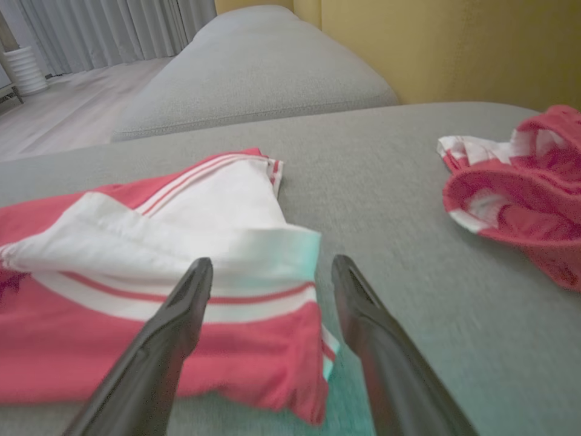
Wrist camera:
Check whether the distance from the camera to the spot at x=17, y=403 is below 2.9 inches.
No.
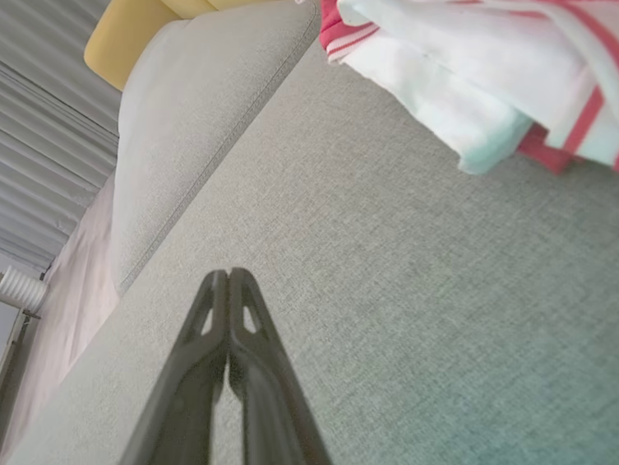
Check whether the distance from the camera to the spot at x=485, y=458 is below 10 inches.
Yes.
